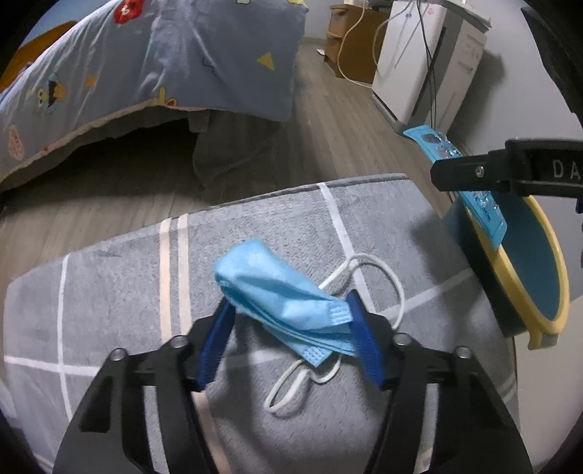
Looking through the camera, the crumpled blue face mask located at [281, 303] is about 0.10 meters away.
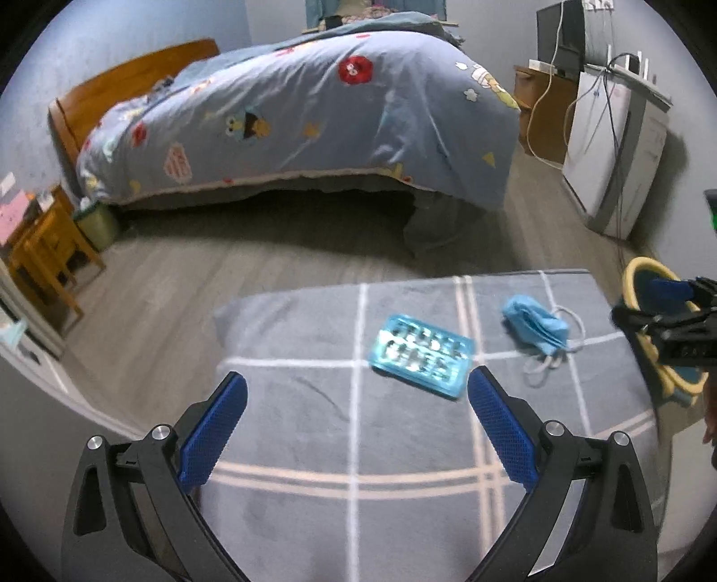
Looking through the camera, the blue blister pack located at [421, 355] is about 0.27 meters away.
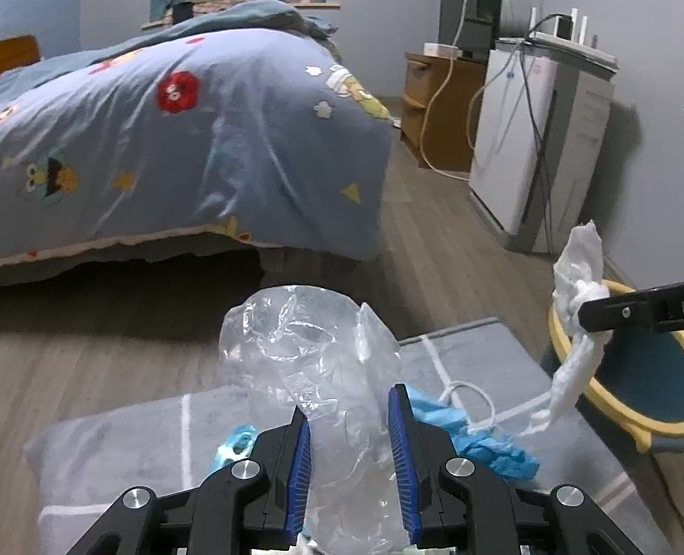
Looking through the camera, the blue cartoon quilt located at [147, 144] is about 0.52 meters away.
